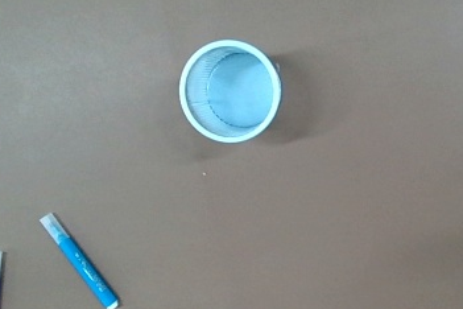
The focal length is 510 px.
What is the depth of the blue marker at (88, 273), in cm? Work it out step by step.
Real size ≈ 13.2 cm
Opposite edges: (45, 215), (114, 307)
Size in the image = √((114 - 45)² + (307 - 215)²) = 115 px
Distance from the camera = focal length · real size / size in the image = 510 · 13.2 / 115 = 58.5 cm
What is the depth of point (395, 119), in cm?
54.9
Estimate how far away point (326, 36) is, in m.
0.533
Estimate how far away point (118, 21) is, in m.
0.537
